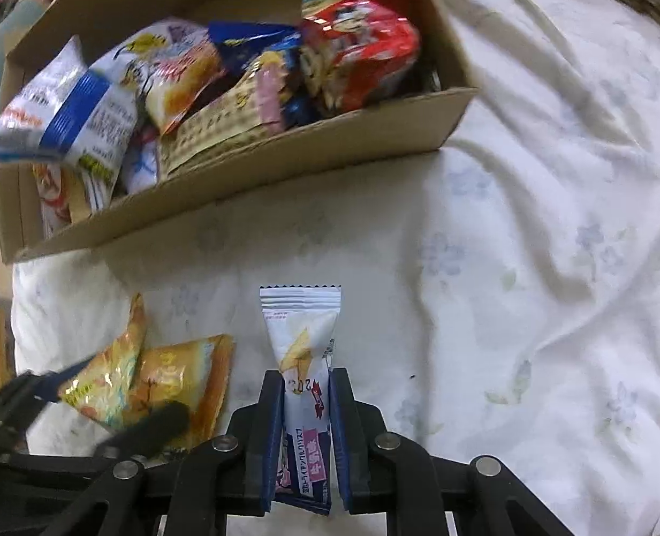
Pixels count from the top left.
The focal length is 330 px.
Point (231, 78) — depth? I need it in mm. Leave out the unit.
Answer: 157
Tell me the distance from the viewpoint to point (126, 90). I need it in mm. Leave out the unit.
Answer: 142
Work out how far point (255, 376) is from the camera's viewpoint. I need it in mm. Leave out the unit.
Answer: 168
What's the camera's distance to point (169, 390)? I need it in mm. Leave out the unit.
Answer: 143
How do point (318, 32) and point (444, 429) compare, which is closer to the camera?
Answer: point (318, 32)
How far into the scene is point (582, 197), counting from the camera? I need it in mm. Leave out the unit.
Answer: 130
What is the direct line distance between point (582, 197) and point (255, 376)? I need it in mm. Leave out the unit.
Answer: 199
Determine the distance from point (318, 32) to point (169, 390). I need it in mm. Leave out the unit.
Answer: 168
